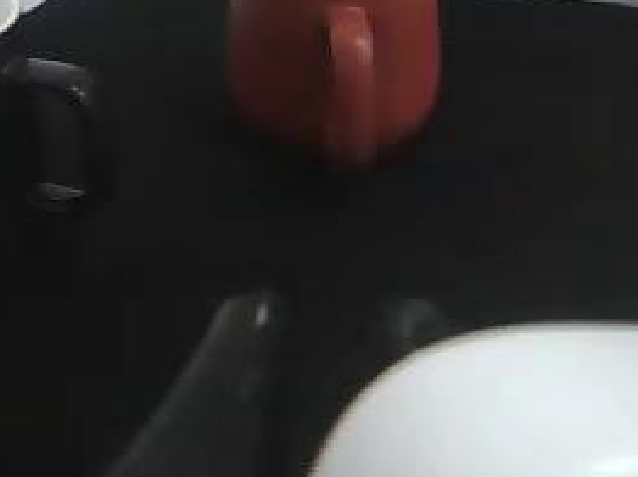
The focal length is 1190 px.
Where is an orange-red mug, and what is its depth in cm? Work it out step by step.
Location: (334, 6)
Opposite edges: (230, 36), (437, 36)
Apparent size = 437 - 230 = 207 px
Real size ≈ 8.6 cm
Distance = focal length × real size / apparent size = 1190 × 8.6 / 207 = 49.4 cm
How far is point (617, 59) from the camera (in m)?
0.581
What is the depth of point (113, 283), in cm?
41.2
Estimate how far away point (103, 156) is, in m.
0.414
